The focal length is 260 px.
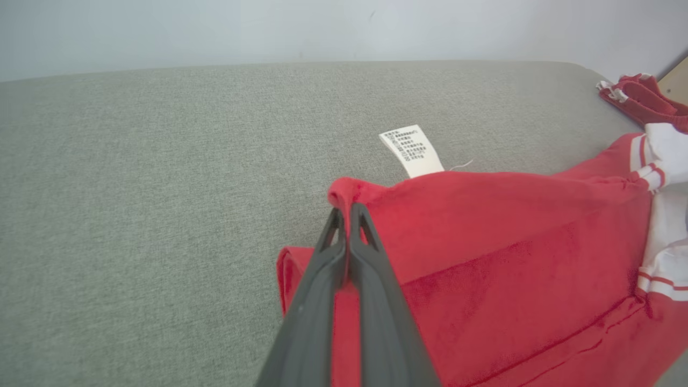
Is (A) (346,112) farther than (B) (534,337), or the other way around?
(A) (346,112)

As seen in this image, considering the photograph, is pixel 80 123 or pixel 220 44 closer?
pixel 80 123

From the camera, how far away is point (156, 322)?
0.142 metres

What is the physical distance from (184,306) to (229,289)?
2.5cm

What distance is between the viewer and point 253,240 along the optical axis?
0.173 meters

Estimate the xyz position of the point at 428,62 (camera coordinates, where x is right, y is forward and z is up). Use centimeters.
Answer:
(12.4, 37.9, 21.0)

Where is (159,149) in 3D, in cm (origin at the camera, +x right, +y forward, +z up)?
(-14.5, 20.2, 4.4)

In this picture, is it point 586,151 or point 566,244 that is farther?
point 586,151

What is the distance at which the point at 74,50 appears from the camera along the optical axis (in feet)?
1.111

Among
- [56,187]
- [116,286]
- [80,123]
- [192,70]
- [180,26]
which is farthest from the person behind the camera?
[180,26]

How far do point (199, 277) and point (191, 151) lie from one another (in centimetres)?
10.5

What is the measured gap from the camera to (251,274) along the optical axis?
16.2 centimetres

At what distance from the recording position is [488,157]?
258 millimetres

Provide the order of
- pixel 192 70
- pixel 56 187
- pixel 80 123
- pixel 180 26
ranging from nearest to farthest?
pixel 56 187 → pixel 80 123 → pixel 192 70 → pixel 180 26

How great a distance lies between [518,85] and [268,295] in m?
0.439

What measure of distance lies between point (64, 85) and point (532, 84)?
23.05 inches

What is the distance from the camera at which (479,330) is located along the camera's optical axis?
0.170 meters

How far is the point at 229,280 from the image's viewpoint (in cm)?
15.8

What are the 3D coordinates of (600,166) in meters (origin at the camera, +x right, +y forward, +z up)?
(0.285, 0.277, 0.043)

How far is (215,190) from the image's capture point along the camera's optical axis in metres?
0.188

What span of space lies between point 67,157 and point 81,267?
10.2cm

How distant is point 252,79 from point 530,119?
333mm

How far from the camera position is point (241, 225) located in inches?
6.97
